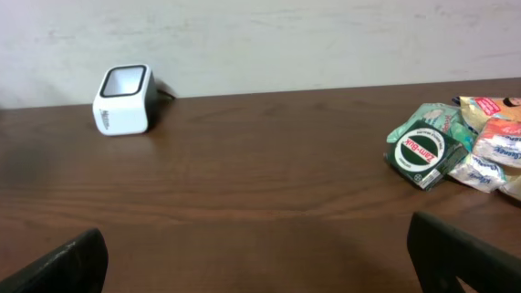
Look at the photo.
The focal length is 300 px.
I need the width of the dark green Zam-Buk box located at [426, 153].
(a) 4 cm (b) 2 cm (c) 6 cm (d) 1 cm
c

What is the distance between the camera and the red label located at [489, 107]?
(a) 25 cm (b) 36 cm
b

what's the real distance the red label located at [489, 107] to the dark green Zam-Buk box located at [426, 153]
(a) 22 cm (b) 41 cm (c) 6 cm (d) 11 cm
d

